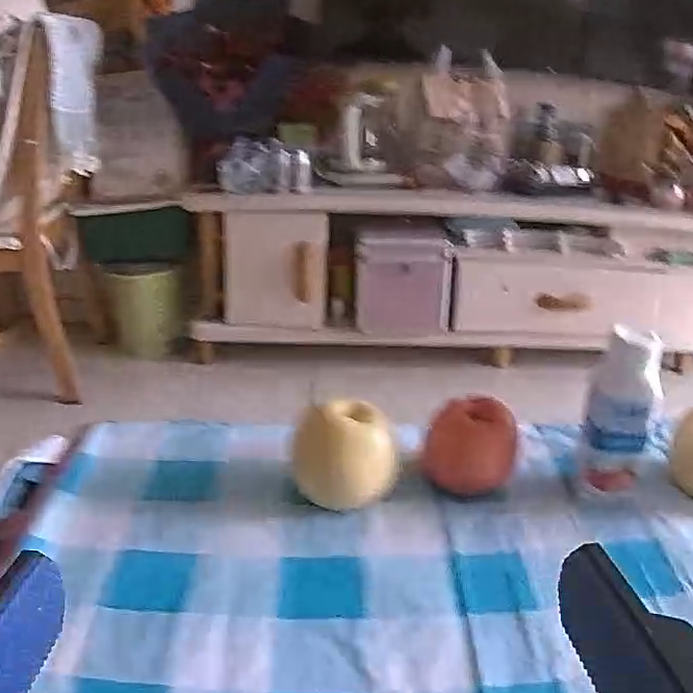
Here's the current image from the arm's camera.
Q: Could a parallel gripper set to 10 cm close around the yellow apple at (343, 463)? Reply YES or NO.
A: YES
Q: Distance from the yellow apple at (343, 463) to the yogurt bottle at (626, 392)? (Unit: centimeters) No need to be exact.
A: 21
